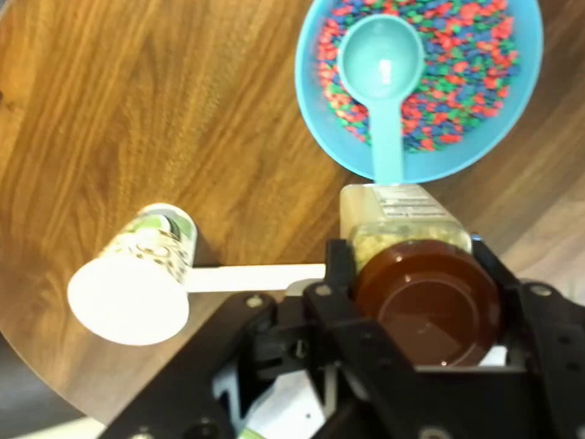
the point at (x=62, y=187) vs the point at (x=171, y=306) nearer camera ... point at (x=171, y=306)
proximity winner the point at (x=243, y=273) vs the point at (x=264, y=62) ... point at (x=264, y=62)
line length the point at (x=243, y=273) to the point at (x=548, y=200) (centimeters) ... 32.9
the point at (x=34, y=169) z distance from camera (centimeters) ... 42.9
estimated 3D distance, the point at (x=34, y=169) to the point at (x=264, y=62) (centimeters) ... 23.7
